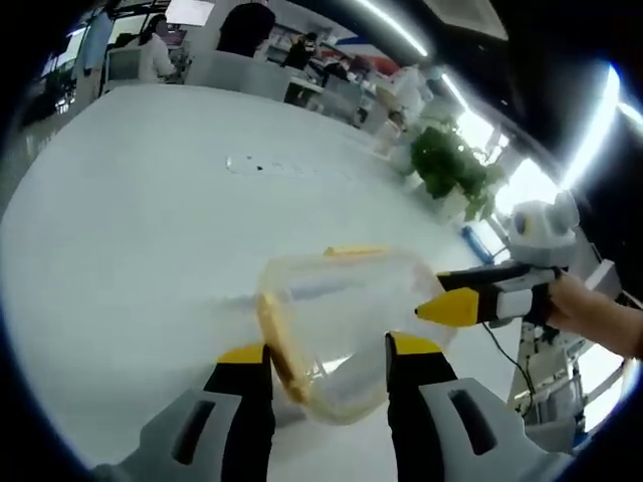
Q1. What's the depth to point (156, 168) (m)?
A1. 0.209 metres.

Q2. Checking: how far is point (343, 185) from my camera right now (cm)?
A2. 41.9 centimetres.

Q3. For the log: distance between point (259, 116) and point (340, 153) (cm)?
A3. 25.2 centimetres.

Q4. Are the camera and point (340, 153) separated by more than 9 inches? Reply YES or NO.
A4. YES.

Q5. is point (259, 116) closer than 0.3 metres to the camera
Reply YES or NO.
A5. NO.

